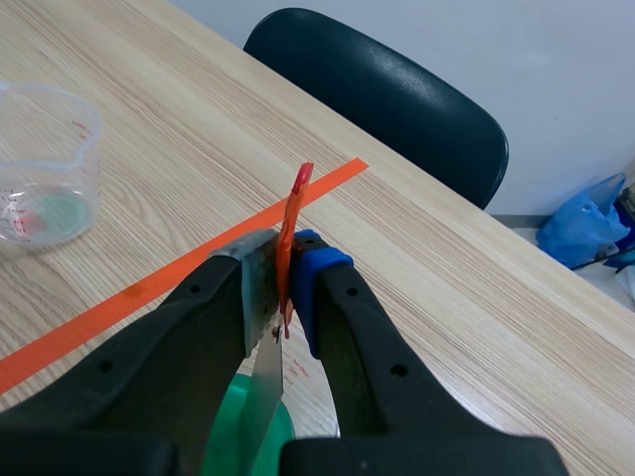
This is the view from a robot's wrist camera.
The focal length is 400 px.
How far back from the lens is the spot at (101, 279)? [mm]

around 284 millimeters

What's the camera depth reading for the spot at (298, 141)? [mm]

around 472 millimeters

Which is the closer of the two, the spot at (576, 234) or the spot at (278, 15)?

the spot at (278, 15)

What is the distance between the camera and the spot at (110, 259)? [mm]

around 297 millimeters

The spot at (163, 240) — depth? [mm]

around 322 millimeters

